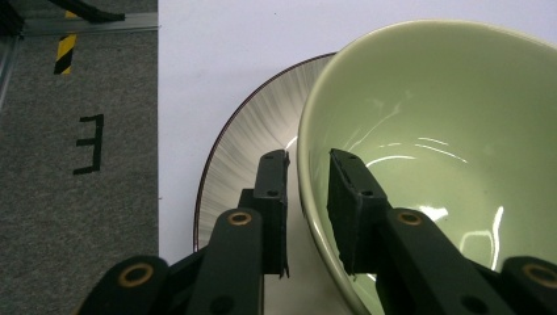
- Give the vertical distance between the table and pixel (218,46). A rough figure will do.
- It's 0 centimetres up.
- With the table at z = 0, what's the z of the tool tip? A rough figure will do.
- The drop is 3 centimetres.
